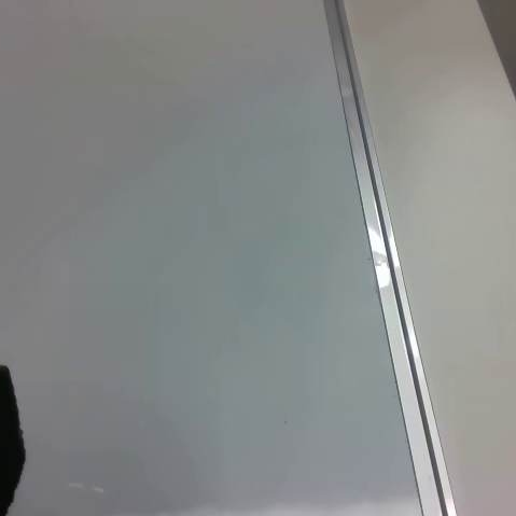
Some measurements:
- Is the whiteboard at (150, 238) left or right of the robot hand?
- left
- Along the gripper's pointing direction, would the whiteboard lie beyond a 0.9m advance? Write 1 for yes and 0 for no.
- 0
